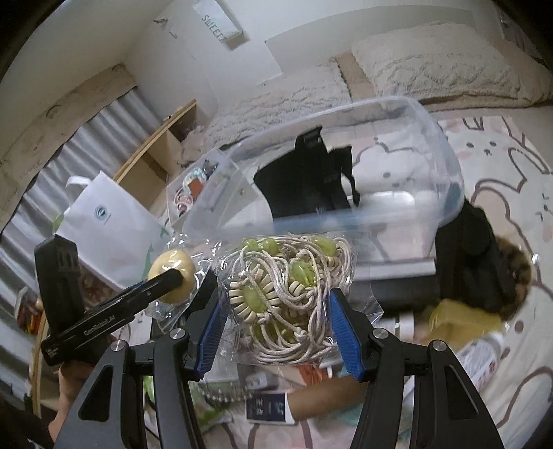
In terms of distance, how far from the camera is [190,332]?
0.08m

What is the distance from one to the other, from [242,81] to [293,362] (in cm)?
126.3

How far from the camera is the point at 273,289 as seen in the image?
119 mm

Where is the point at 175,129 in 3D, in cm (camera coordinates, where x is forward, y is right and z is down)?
(117.8, -68.8, -72.7)

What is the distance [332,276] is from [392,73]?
766mm

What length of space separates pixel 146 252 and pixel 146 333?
0.832 ft

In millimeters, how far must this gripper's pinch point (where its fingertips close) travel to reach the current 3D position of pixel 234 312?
30

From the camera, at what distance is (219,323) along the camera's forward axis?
95 millimetres

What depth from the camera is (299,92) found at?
67.9 cm

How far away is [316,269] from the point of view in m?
0.12

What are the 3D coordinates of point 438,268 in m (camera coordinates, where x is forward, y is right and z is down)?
(0.236, 0.225, 0.043)

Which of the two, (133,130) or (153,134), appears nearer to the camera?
(153,134)

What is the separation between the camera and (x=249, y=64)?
2.754 ft

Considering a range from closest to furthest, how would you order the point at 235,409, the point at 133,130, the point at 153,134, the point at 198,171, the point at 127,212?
1. the point at 235,409
2. the point at 127,212
3. the point at 198,171
4. the point at 153,134
5. the point at 133,130

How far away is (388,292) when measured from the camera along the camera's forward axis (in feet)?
0.70

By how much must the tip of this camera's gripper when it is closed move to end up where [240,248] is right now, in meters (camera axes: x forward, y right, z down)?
(0.007, -0.026, -0.030)

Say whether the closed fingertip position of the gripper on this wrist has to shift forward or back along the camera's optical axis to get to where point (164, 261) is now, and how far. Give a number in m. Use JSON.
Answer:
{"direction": "forward", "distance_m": 0.070}

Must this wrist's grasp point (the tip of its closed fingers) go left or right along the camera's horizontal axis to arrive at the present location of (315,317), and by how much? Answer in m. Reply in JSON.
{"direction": "right", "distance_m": 0.020}

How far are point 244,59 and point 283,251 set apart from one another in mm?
1177

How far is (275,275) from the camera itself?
12.1cm

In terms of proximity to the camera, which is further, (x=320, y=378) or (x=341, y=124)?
(x=341, y=124)

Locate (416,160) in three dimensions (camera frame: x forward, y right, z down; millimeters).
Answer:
(407, 330, -185)

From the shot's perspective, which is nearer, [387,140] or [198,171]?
[387,140]

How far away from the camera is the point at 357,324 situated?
8.0 centimetres

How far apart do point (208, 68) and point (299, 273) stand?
1.29m

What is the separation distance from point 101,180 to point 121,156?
0.63 metres

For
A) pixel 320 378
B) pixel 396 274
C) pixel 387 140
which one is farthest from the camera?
pixel 387 140
